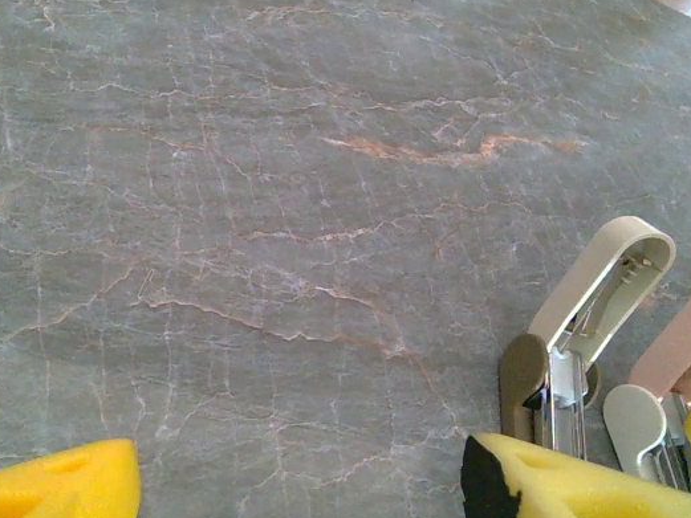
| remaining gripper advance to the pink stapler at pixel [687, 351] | 10 centimeters |
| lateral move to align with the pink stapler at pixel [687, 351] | right 15 centimeters |
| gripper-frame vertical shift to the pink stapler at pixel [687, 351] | down 4 centimeters |
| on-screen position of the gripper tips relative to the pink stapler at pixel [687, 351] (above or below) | below |
